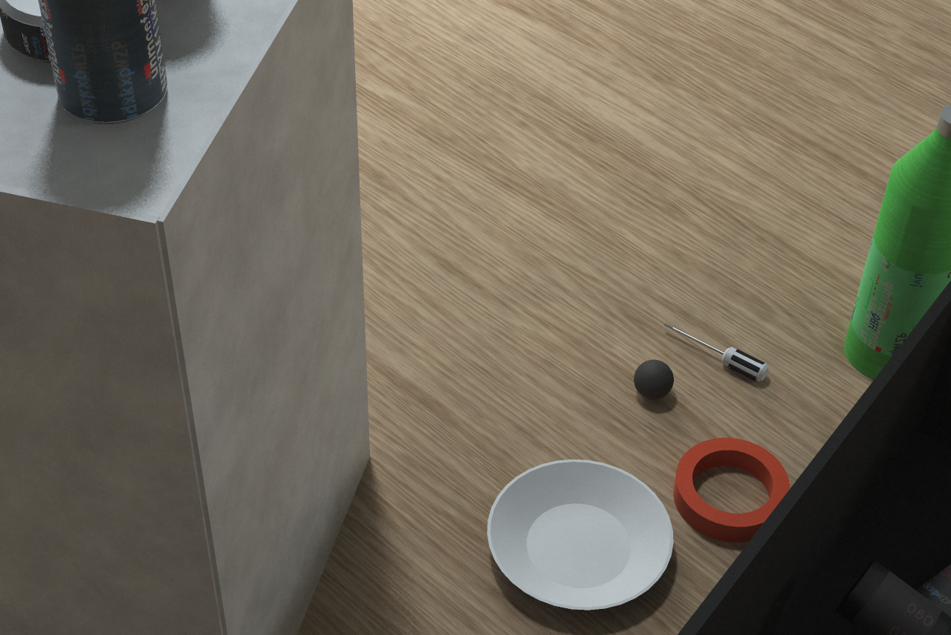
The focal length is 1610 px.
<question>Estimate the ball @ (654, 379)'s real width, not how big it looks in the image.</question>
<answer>~0.04 metres</answer>
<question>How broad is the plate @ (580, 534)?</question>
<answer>~0.17 metres</answer>
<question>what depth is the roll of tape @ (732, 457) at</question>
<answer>~1.55 metres</answer>
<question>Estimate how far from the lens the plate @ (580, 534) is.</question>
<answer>~1.49 metres</answer>
